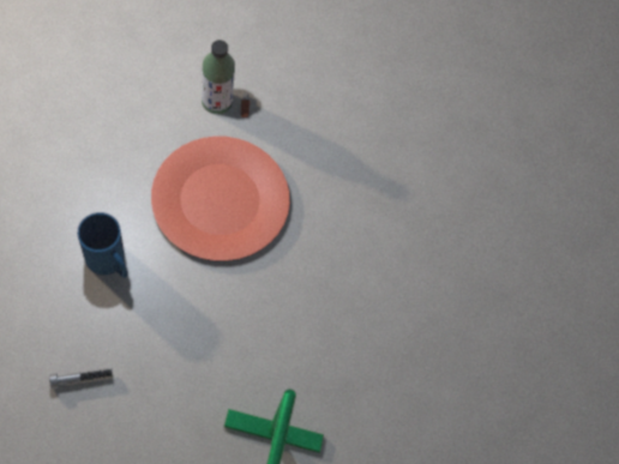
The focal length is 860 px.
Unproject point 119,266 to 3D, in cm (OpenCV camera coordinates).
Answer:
(-32.4, 5.9, 145.2)

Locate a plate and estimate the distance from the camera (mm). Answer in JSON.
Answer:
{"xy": [220, 198], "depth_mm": 1556}

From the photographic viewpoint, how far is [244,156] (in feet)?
5.21

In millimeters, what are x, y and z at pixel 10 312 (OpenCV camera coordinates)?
(-504, 136, 1423)

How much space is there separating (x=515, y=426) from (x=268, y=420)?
1.348 feet

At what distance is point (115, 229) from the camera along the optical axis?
4.728ft

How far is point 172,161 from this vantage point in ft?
5.13

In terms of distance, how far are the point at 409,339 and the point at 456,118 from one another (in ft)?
1.52

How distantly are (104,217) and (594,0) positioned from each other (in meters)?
1.13

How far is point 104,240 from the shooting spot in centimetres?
149.4

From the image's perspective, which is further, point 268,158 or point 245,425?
point 268,158

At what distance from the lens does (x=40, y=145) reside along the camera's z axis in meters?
1.56

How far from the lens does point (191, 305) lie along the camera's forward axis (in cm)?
147.0

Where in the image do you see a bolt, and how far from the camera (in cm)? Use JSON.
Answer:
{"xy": [77, 377], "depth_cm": 137.4}

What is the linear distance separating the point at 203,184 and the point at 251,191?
88 millimetres

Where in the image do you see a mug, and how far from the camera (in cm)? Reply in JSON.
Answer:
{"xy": [98, 237], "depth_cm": 148.8}

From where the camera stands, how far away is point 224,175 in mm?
1576

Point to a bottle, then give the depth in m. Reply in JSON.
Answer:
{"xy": [217, 79], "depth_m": 1.526}

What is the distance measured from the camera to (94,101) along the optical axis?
1.61m
